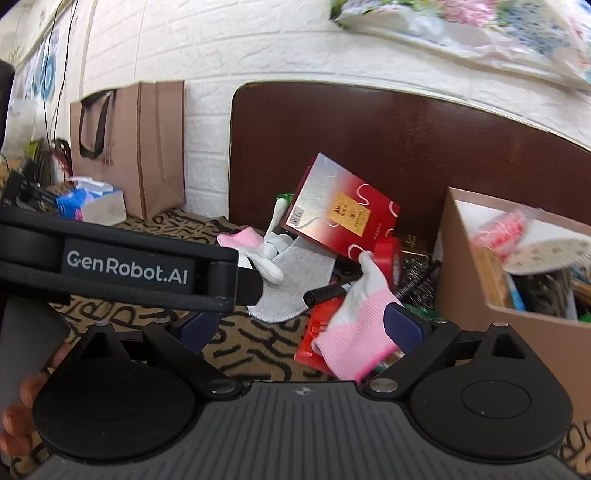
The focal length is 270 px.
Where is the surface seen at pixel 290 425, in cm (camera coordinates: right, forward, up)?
(-0.2, 4.4, -3.6)

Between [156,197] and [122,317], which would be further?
[156,197]

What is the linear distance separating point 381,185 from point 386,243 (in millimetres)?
135

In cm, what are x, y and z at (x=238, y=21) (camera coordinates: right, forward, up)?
(-11.9, 37.6, 39.5)

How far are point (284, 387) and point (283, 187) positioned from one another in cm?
40.2

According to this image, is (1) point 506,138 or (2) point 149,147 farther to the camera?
(2) point 149,147

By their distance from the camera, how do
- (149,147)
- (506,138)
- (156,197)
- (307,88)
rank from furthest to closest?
(156,197) > (149,147) > (307,88) > (506,138)

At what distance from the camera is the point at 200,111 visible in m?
0.47

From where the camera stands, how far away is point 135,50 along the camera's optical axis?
0.47 metres

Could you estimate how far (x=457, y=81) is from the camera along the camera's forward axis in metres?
0.31

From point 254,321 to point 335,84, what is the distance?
1.100 ft

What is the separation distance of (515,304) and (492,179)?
0.675ft

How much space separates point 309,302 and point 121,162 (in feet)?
1.42

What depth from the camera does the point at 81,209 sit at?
13.96 inches

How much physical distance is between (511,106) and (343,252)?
34.0 cm

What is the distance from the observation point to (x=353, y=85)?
1.142 ft

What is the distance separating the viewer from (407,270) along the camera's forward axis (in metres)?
0.30

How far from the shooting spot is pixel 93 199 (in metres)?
0.37

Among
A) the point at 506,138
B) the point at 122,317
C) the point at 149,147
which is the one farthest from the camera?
the point at 149,147

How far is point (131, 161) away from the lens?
1.347 feet

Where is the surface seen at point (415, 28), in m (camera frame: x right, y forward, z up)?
(0.161, 0.284, 0.300)

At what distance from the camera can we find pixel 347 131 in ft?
1.23

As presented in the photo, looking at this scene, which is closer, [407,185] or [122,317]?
[122,317]
